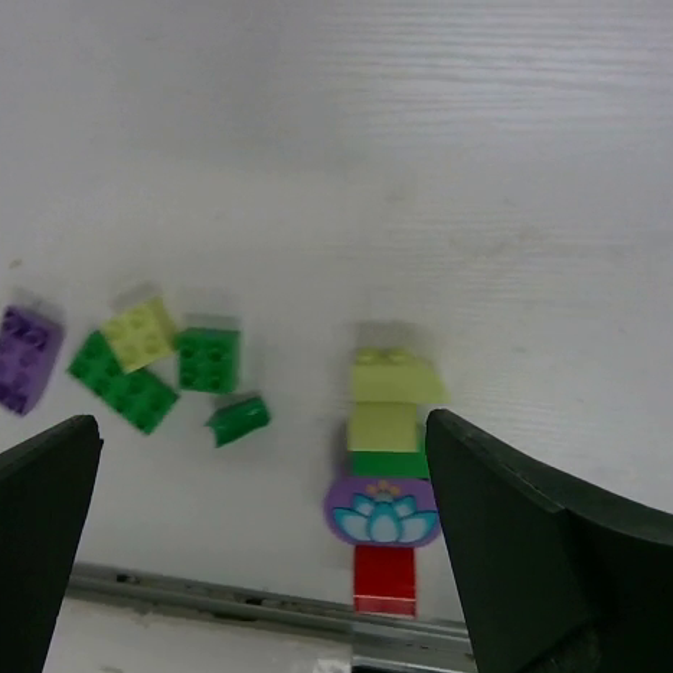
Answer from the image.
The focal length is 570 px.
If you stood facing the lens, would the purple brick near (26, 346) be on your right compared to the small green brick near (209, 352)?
yes

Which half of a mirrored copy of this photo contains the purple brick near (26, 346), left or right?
right

